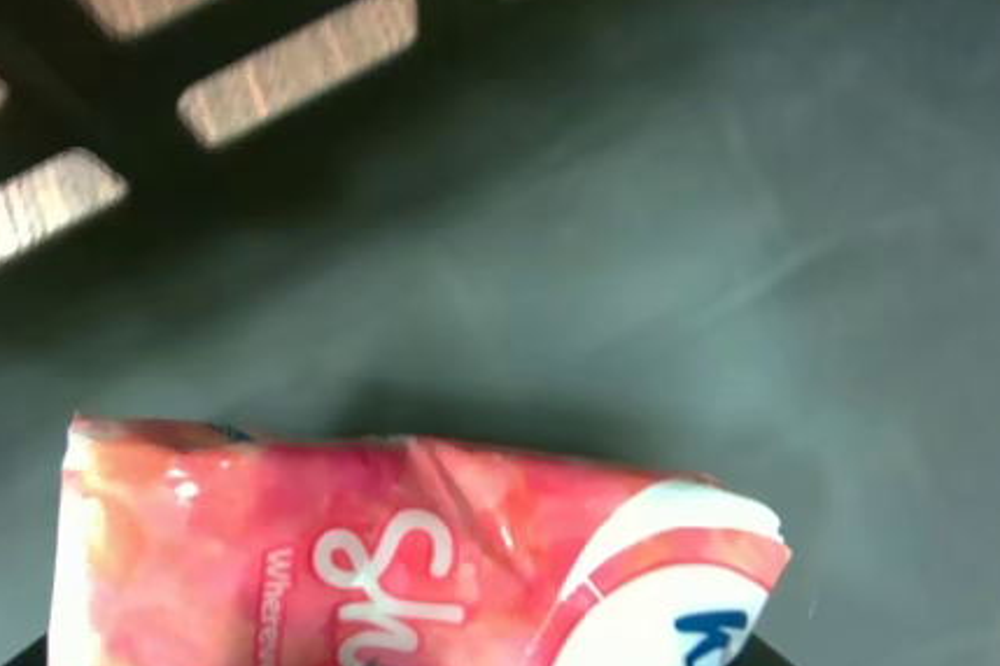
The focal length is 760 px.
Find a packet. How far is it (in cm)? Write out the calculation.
Pixel: (411, 601)
Edges: (54, 593), (755, 616)
Apparent span = sqrt((755 - 54)^2 + (616 - 593)^2) = 701 px
True span: about 6.4 cm
Depth = focal length * true span / apparent span = 760 * 6.4 / 701 = 6.9 cm
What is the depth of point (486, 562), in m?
0.069
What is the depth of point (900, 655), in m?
0.100
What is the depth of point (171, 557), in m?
0.067
